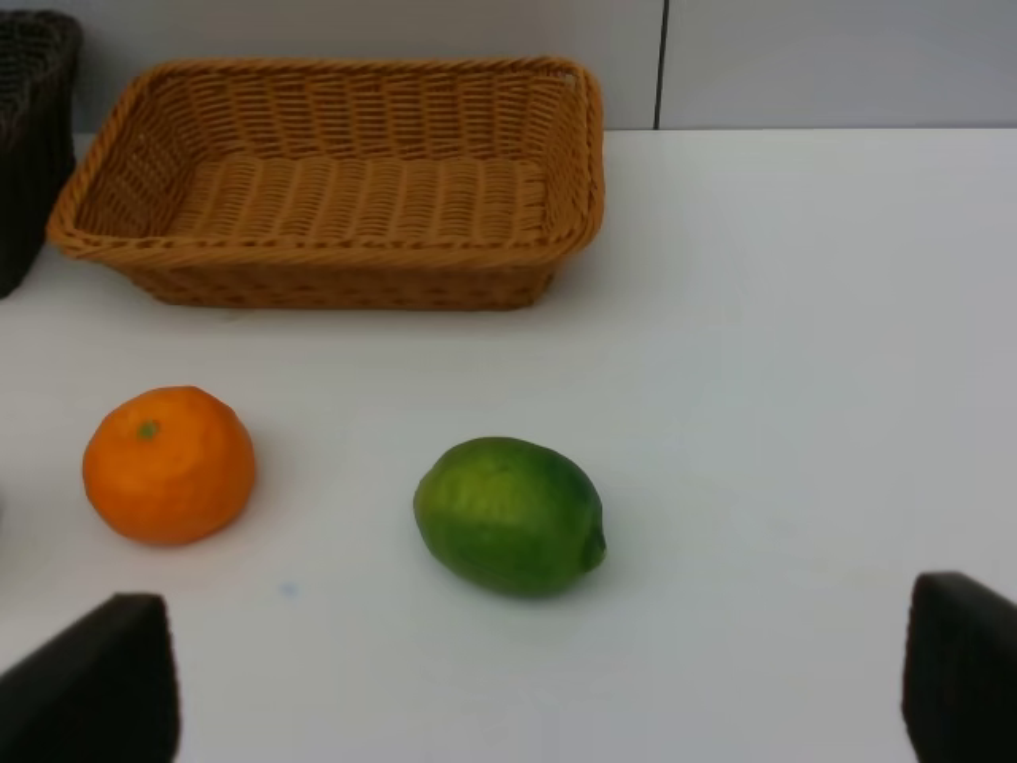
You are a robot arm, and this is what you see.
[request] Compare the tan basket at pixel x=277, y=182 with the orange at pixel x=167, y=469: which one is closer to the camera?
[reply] Between the orange at pixel x=167, y=469 and the tan basket at pixel x=277, y=182, the nearer to the camera turns out to be the orange.
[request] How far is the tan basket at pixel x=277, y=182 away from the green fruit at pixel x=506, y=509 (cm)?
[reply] The tan basket at pixel x=277, y=182 and the green fruit at pixel x=506, y=509 are 34.3 cm apart.
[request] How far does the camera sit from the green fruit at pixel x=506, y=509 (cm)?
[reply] The green fruit at pixel x=506, y=509 has a depth from the camera of 38.6 cm.
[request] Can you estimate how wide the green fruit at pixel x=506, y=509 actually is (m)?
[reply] The estimated width of the green fruit at pixel x=506, y=509 is 0.082 m.
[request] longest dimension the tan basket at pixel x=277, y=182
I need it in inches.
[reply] Physically, the tan basket at pixel x=277, y=182 is about 11.6 in in length.
